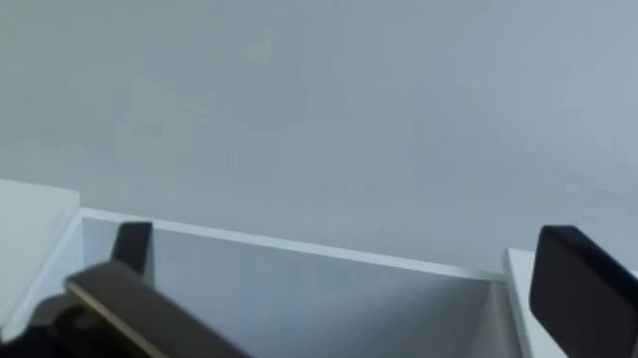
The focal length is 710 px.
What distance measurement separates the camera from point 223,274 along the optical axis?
0.437 metres

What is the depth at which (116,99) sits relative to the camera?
0.458m

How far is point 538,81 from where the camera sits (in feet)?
1.415

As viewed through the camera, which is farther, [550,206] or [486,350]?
[550,206]

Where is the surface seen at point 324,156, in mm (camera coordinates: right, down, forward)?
(3, -15, 468)

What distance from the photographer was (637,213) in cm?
47.1

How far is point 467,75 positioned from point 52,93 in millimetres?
266

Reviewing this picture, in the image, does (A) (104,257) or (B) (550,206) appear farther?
(B) (550,206)

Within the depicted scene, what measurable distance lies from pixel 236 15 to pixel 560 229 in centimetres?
29.7

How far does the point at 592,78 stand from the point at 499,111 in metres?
0.052

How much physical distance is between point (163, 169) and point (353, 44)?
0.516ft

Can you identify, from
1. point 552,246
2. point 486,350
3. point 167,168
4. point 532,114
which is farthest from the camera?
point 167,168

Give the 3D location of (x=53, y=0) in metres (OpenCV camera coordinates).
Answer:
(-0.166, -0.113, 0.426)

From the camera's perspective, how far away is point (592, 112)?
1.439 feet

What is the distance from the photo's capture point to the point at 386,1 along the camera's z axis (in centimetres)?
41.3

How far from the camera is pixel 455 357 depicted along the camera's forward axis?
0.452 m

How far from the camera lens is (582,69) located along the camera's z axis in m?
0.426

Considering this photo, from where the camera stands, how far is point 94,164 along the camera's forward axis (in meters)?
0.485

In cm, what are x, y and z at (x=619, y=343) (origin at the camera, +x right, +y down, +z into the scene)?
(5.4, 3.0, 14.2)

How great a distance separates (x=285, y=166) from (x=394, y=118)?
0.255 feet

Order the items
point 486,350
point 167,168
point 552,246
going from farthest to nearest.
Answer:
1. point 167,168
2. point 486,350
3. point 552,246

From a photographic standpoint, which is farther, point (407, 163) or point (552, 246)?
point (407, 163)

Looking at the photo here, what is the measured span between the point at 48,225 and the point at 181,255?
8.3 centimetres
